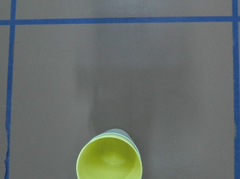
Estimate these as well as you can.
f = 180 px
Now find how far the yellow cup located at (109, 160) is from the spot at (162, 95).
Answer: approximately 0.142 m
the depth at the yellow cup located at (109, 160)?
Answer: approximately 0.284 m
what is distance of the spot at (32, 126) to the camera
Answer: approximately 0.316 m
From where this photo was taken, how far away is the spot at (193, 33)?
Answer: approximately 0.305 m
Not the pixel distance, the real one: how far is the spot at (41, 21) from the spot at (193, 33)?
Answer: approximately 0.276 m
